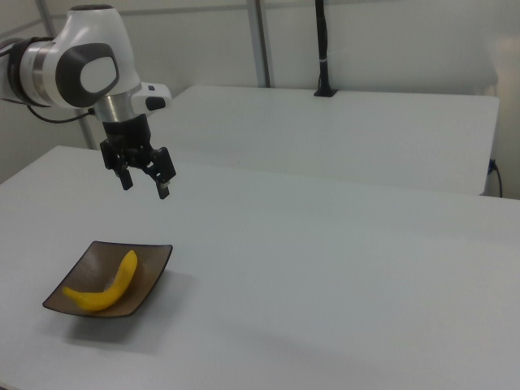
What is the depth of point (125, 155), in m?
0.899
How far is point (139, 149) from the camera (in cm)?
87.7
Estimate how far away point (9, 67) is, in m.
0.725
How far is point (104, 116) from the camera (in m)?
0.823
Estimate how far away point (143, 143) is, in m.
0.870
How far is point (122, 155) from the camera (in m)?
0.897
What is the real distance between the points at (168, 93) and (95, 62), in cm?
15.4
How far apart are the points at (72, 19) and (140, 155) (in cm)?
25.1
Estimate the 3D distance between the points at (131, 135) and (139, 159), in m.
0.055
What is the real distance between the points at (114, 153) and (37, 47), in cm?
26.9
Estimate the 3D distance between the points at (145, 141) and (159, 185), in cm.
8.7
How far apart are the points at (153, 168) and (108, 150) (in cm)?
10.0
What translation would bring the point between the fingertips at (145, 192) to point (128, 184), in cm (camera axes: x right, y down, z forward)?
-3.7, -1.6, 1.6
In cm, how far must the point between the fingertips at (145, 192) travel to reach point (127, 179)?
4.7
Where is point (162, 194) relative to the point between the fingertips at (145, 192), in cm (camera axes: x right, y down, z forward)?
4.0, 0.5, -3.3
